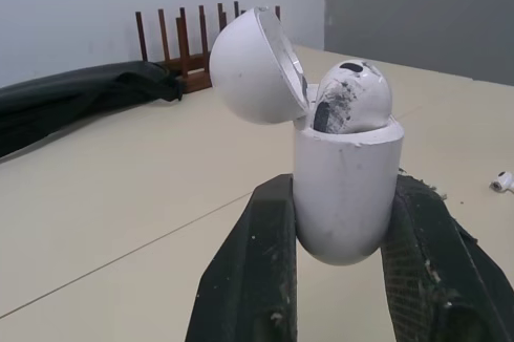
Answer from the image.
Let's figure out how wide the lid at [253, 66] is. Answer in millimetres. 16 millimetres
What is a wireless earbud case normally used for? It stores and charges wireless earbuds.
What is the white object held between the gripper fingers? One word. Case
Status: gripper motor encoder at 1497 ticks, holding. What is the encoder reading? 1497 ticks
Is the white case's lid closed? No, it's open.
